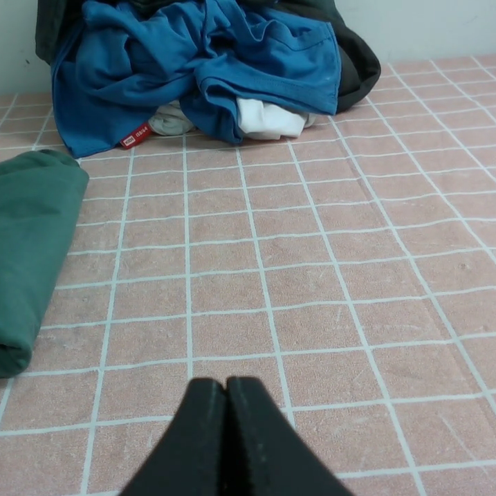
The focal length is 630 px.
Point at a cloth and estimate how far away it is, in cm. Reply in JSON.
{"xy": [208, 54], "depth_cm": 56.3}
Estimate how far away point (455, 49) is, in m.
0.728
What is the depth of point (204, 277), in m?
0.415
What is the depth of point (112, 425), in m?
0.316
